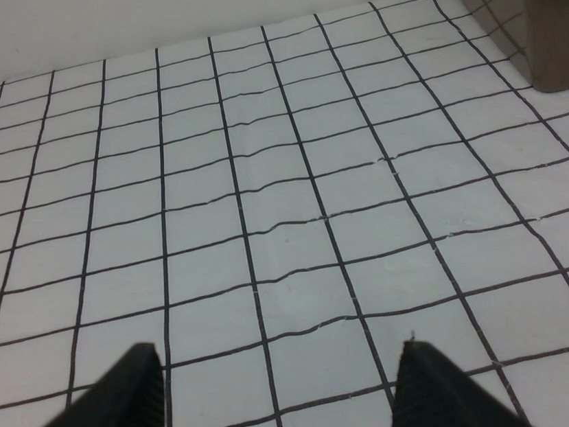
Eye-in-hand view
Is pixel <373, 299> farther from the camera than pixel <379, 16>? nope
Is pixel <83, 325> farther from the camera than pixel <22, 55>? nope
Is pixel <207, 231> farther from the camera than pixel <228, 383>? yep
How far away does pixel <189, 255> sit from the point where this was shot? 13.7 inches
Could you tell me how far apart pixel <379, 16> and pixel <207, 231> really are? 10.8 inches
